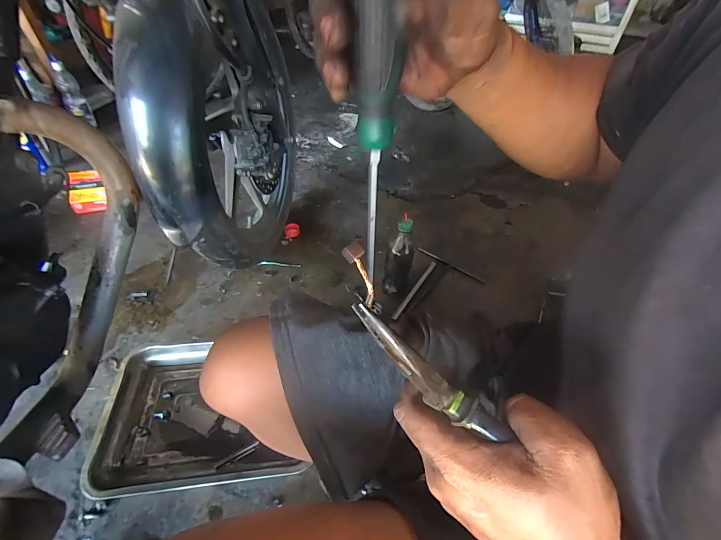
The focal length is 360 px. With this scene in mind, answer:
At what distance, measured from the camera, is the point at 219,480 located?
1.728ft

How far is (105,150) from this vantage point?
0.376 meters

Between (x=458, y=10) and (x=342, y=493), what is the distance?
40.7 centimetres

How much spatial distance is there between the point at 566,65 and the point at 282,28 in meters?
2.462

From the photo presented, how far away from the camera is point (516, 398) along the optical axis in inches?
7.88

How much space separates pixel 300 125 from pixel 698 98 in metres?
1.441

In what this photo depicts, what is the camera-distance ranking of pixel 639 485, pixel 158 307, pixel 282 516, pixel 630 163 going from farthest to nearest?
pixel 158 307
pixel 282 516
pixel 630 163
pixel 639 485

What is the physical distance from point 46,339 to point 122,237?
0.138 meters

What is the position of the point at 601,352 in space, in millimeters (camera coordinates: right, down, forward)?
(152, 52, 225)

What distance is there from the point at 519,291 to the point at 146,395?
0.820m

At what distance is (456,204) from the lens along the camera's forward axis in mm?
1138

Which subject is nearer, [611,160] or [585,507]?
[585,507]

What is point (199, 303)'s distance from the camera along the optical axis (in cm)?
79.7

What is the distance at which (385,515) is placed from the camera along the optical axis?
0.264 m

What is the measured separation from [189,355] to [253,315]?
154 mm

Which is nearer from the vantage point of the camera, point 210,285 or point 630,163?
point 630,163

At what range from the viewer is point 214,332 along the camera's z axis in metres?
0.748

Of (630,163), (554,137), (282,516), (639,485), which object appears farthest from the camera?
(554,137)

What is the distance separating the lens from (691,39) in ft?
0.671

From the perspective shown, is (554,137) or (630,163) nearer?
(630,163)

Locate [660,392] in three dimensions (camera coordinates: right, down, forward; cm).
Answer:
(16.0, 6.5, 19.0)

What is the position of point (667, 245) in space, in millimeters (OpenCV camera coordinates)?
(164, -13, 190)

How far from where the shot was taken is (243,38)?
1.753ft
